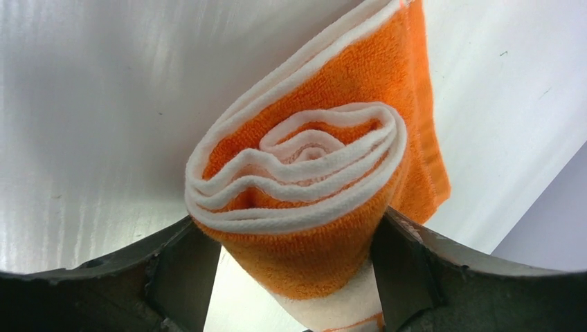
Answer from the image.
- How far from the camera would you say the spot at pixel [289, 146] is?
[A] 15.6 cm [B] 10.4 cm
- B
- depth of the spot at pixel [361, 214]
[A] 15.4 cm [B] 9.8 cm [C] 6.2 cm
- B
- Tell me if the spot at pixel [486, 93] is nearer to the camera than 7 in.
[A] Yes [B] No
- B
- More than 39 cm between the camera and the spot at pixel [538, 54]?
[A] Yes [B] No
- B
